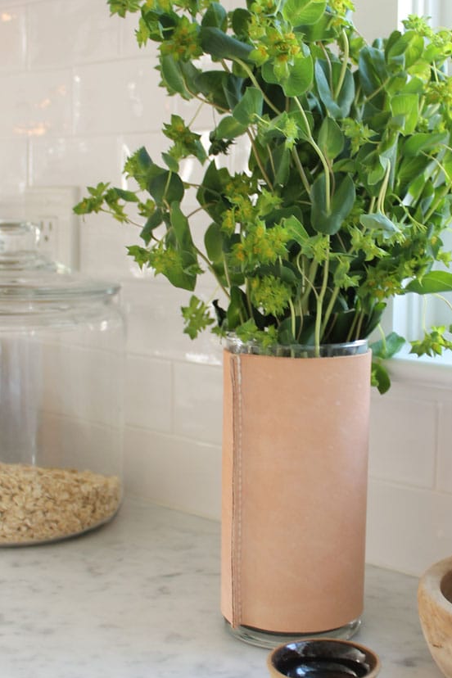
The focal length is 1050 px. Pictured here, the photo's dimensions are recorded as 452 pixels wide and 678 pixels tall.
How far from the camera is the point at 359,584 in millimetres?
871

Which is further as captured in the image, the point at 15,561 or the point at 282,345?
the point at 15,561

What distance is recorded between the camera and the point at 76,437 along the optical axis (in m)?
1.21

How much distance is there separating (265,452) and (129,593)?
255 millimetres

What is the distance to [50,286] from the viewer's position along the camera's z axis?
117 cm

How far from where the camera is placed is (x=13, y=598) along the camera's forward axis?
3.24ft

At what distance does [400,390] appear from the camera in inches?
40.4

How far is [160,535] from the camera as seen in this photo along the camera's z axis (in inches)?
46.3

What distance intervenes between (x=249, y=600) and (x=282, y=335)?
0.72ft

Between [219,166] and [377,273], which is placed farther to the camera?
[219,166]

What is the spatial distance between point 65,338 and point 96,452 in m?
0.14

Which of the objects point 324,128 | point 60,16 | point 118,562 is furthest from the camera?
point 60,16

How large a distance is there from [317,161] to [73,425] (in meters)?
0.53

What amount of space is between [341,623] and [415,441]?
23cm

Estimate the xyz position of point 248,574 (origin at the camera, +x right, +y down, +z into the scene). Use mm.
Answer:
(18, 190, 850)

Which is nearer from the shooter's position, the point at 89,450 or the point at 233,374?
the point at 233,374

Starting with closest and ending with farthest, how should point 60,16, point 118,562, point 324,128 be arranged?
point 324,128, point 118,562, point 60,16

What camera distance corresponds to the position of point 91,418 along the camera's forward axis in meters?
1.24

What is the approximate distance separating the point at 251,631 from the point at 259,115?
0.42 meters

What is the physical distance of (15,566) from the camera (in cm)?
108

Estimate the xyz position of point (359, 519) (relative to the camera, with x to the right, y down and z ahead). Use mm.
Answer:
(109, 147, 855)

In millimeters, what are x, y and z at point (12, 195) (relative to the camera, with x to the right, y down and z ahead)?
(-298, -202, 1493)

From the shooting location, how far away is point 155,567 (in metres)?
1.07
